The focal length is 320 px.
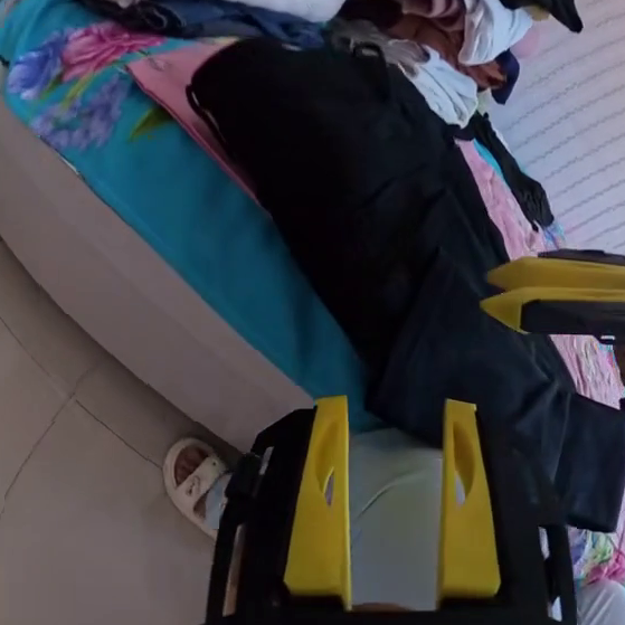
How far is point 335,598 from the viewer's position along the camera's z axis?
1.89 inches

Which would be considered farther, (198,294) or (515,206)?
(515,206)

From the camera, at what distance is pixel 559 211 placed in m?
1.996

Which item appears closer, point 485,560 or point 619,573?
point 485,560

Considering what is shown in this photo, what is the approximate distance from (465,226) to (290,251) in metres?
0.186

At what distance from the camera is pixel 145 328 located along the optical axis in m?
0.403

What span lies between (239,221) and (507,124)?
252.3 cm

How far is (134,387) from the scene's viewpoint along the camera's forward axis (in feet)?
2.511

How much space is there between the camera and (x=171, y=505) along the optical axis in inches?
25.78

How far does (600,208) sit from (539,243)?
5.996ft

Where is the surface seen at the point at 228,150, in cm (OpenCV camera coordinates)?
(-8.6, -15.6, 29.3)

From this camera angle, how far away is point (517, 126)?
1.854m

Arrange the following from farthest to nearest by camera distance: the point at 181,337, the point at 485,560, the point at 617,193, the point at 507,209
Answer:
the point at 617,193
the point at 507,209
the point at 181,337
the point at 485,560

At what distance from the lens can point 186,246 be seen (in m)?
0.281

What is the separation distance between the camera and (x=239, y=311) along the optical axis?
288 millimetres

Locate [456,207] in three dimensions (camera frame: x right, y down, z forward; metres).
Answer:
(0.147, -0.121, 0.317)

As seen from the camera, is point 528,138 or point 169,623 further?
point 528,138

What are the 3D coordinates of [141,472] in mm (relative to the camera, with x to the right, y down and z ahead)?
(-441, 346, 666)

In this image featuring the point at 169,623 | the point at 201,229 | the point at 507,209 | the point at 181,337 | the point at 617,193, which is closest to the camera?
the point at 201,229

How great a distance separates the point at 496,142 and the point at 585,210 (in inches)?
56.79

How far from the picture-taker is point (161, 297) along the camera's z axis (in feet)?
1.054

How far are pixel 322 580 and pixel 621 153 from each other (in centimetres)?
289.9

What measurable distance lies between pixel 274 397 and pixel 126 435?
23.19 inches
